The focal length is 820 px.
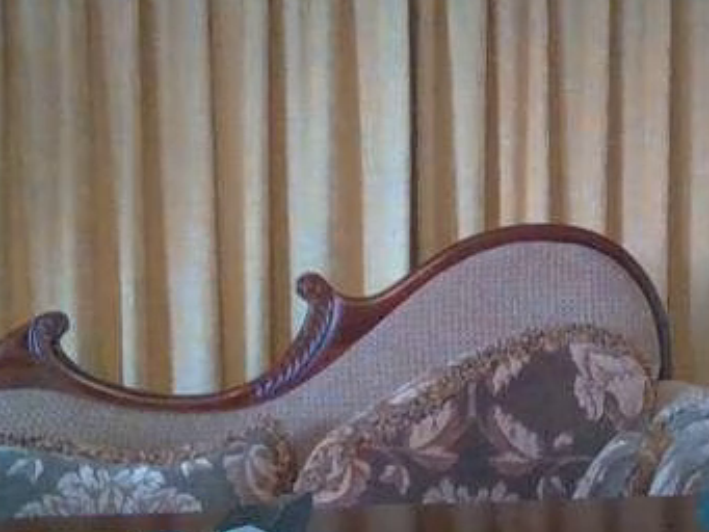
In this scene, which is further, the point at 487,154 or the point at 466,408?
the point at 487,154

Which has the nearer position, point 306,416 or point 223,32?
point 306,416

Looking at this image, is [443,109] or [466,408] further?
[443,109]

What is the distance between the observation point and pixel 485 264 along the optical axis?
5.913 ft

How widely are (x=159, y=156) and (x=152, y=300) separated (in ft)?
1.309

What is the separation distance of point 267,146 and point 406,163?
39.2cm

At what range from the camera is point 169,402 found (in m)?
1.816

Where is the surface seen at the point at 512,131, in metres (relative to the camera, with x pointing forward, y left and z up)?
(2.379, -0.468, 0.394)

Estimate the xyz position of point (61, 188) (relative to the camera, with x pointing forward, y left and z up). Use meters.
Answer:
(2.359, 0.786, 0.208)

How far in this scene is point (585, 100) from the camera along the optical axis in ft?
7.785

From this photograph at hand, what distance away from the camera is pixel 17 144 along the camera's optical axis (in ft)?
7.777

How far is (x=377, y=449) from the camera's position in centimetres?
152.8

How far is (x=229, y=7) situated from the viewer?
92.72 inches

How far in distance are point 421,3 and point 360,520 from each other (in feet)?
6.534

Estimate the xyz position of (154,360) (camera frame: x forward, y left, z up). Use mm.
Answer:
(2383, 554, -271)

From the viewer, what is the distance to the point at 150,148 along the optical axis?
2363mm

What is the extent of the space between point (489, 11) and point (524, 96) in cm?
26.4

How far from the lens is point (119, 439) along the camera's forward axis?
5.578ft

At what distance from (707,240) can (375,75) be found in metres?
1.095

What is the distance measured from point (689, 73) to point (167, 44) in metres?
1.501

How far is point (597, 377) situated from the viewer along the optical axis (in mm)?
1515
